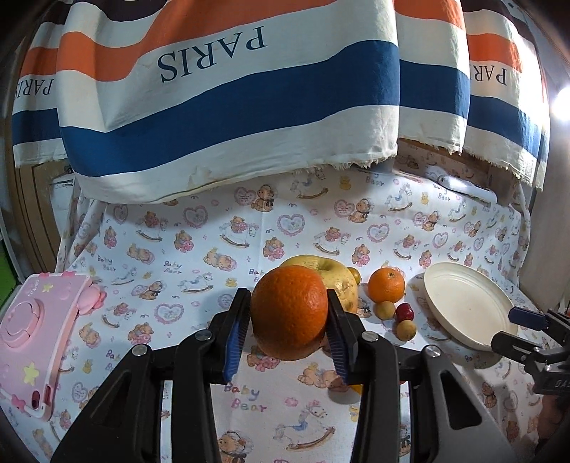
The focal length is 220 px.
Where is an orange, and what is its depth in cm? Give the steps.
Location: (289, 302)
Edge pixels: (250, 312), (327, 312)
Span in pixels = 327 - 250 = 77 px
Physical span ≈ 3.4 cm
Depth = focal length · physical span / span in pixels = 220 · 3.4 / 77 = 9.7 cm
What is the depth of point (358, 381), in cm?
6.0
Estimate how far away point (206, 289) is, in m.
0.26
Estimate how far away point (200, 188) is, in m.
0.21
